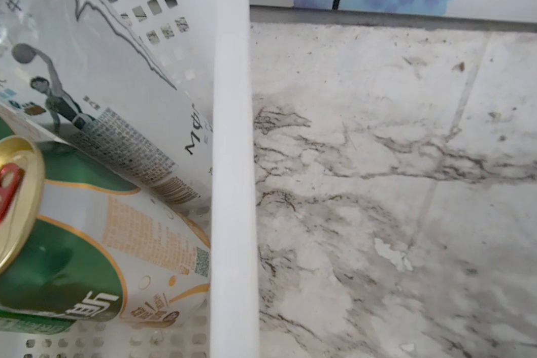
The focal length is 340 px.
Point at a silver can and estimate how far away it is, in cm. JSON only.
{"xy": [18, 21], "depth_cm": 10.7}
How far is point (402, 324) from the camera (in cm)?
16.3
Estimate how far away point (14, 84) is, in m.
0.117
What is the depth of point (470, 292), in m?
0.156
